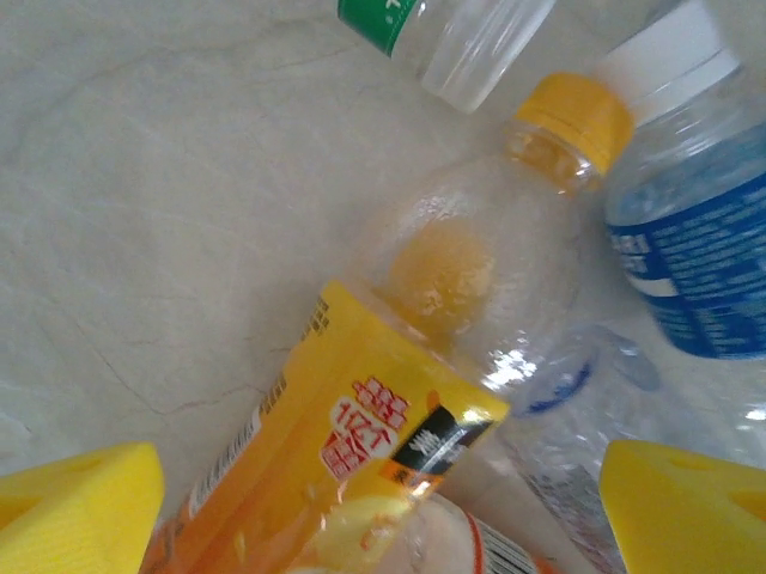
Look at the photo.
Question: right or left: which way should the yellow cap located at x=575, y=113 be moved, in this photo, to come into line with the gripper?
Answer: left

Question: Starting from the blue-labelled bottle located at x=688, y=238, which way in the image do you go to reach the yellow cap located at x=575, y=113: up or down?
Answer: up

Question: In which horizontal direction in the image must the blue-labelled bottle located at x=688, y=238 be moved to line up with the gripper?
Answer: left

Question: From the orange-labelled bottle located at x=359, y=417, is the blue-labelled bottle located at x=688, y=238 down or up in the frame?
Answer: up

